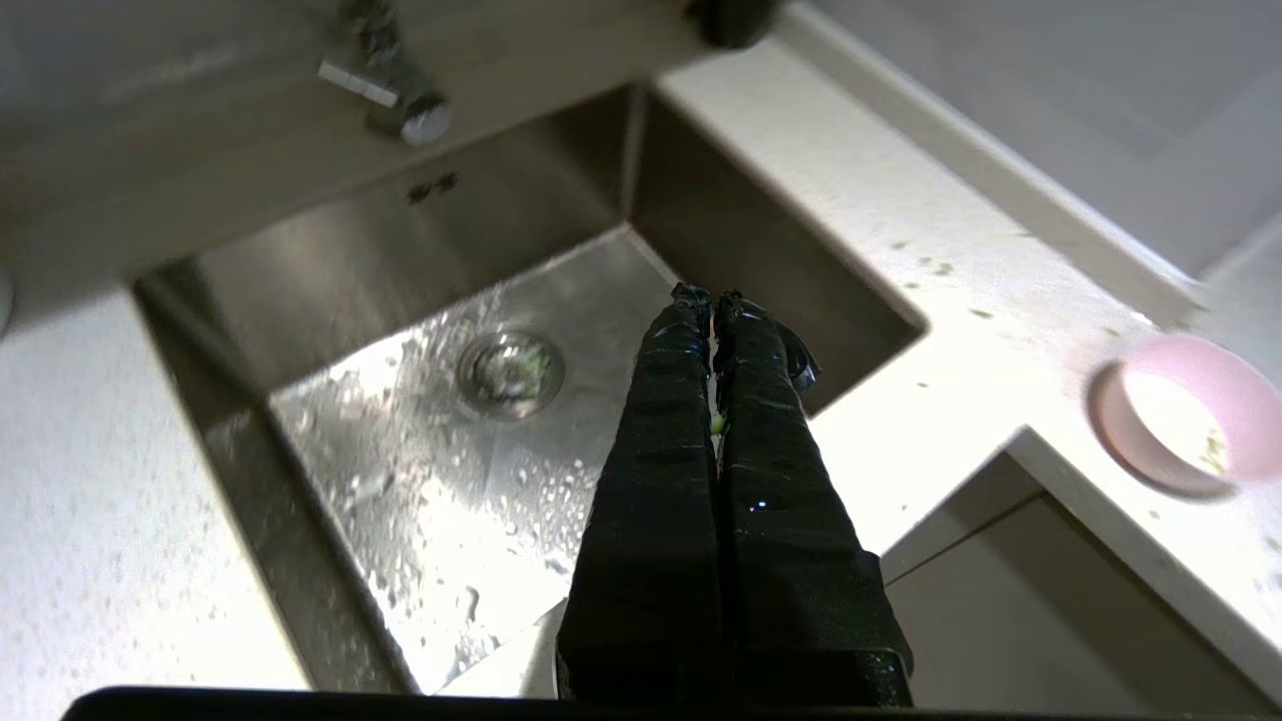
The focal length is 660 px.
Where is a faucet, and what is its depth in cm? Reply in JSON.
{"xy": [376, 71], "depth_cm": 51.9}
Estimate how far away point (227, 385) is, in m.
0.616
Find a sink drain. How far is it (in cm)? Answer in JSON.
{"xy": [509, 364], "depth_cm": 73.1}
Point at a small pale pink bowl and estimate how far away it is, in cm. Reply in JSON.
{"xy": [1182, 358], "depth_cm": 50.7}
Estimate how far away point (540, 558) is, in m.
0.632
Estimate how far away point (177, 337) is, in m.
0.543
